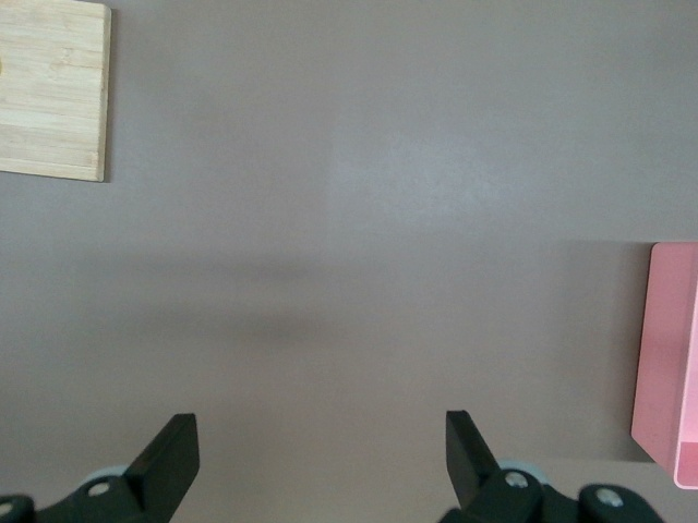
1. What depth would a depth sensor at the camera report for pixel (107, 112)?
59.9cm
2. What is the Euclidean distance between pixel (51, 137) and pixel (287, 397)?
50.6cm
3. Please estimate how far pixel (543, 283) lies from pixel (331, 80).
42.2cm
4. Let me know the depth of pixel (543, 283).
61.3cm
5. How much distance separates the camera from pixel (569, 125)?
58.7cm
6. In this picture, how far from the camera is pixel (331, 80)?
58.8cm
